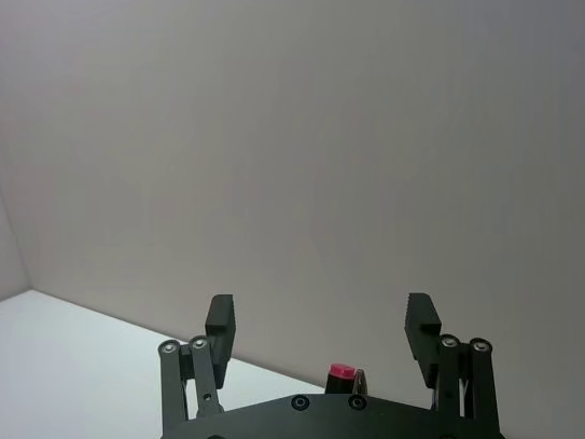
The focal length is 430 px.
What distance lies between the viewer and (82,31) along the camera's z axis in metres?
0.509

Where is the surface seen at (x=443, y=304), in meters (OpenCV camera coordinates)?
(0.122, 0.069, 0.341)

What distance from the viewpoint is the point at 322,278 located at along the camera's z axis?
407 mm

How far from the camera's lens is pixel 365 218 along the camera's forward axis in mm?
359

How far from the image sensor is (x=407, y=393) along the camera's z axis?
38.9 centimetres

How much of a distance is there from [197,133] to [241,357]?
0.896 ft

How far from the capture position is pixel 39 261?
0.804 metres

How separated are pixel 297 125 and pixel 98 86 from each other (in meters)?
0.301

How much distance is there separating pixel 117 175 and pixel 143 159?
0.221ft

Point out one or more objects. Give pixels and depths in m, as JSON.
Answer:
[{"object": "red cap", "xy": [345, 372], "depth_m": 0.211}]

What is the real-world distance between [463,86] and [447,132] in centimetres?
3.2

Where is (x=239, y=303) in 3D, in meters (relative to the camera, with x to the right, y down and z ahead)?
(-0.061, 0.097, 0.491)

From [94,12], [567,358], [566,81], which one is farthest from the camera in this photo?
[94,12]

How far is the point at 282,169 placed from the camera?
395 millimetres

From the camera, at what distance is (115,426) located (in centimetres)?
43.1

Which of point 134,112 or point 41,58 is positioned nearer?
point 134,112

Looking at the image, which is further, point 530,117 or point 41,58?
point 41,58

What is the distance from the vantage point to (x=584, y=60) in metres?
0.241
